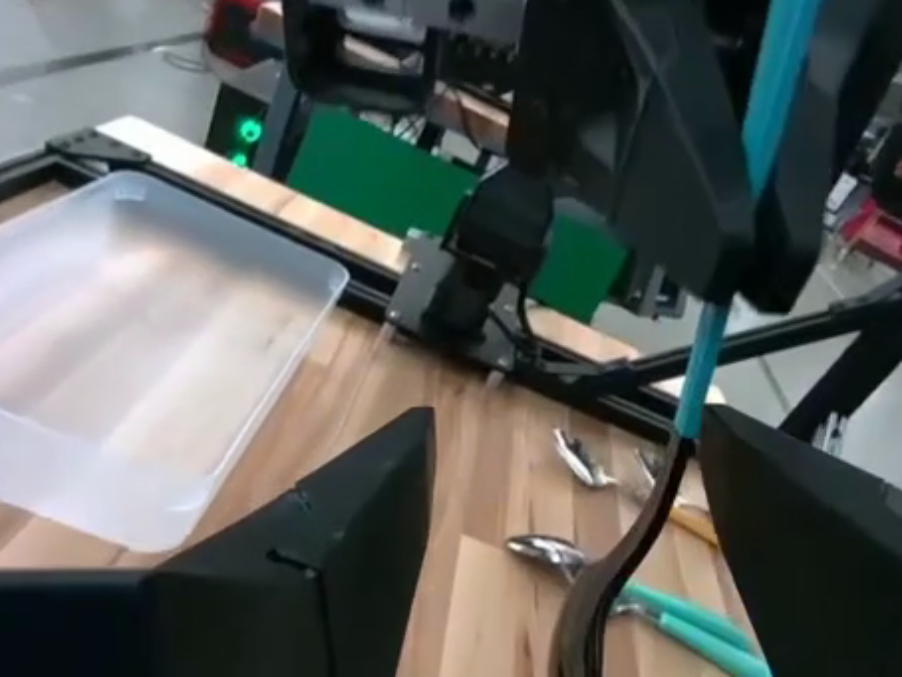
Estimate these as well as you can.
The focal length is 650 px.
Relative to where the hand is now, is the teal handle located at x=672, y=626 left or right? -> Right, as far as I can tell.
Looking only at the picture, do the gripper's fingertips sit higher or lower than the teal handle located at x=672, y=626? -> The gripper's fingertips are higher in the picture.
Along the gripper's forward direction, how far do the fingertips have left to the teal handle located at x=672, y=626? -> 24.7 centimeters along the approach axis.
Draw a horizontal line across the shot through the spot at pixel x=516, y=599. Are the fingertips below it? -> No.
